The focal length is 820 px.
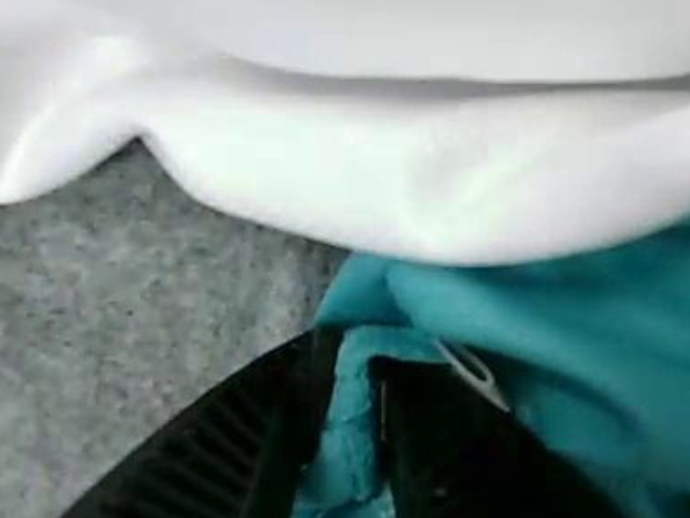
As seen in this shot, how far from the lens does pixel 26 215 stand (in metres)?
0.12

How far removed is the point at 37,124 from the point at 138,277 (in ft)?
0.09

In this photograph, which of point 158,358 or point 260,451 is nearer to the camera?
point 260,451

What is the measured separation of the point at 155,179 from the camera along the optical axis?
121 millimetres

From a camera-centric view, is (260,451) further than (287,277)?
No

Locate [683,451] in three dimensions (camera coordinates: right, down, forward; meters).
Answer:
(0.042, 0.024, 0.102)

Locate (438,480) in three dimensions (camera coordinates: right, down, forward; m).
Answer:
(0.010, 0.024, 0.092)

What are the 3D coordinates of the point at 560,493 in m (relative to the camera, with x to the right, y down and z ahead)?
(0.023, 0.025, 0.088)

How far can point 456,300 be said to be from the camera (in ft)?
0.34

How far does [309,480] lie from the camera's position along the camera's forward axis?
11.1cm

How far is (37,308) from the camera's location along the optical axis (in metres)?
0.13

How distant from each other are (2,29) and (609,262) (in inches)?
3.40

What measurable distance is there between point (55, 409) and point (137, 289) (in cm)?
2.4

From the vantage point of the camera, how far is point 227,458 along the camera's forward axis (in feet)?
0.32

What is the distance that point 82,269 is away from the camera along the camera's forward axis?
125 mm

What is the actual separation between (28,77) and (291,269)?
0.04 meters

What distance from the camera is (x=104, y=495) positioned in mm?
92

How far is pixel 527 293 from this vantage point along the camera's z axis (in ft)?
0.34

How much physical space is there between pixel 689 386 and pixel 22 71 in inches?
3.77
